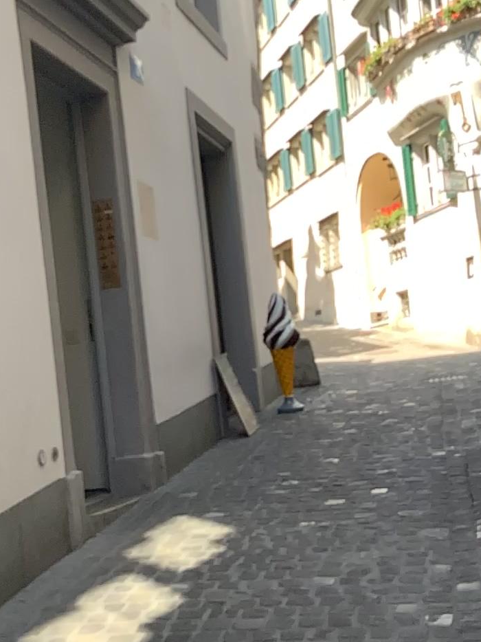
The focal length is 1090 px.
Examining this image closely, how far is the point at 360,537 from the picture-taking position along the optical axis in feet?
15.1

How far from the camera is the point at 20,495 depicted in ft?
14.9

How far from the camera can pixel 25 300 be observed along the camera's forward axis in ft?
15.8

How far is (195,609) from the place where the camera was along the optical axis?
3873mm

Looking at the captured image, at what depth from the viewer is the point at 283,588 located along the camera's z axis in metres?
4.02
